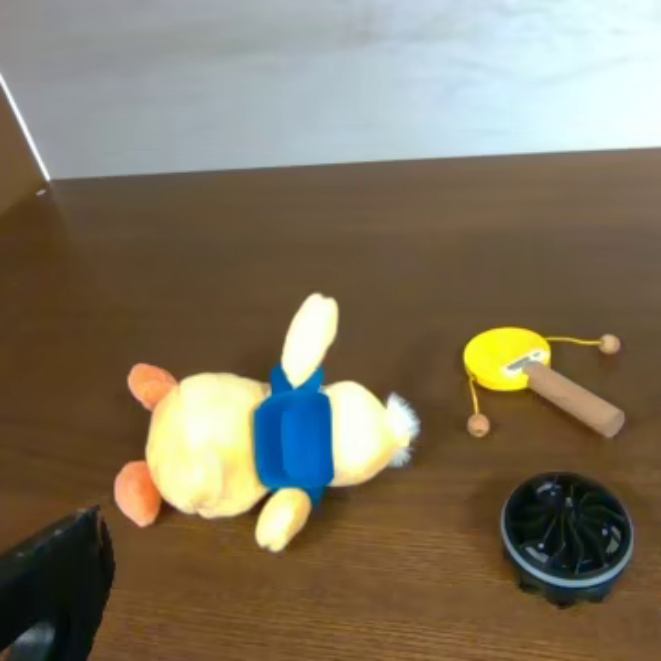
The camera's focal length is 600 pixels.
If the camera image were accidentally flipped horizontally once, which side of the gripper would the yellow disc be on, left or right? left
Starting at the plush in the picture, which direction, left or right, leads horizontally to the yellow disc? right
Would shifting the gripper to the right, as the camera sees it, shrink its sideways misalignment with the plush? no
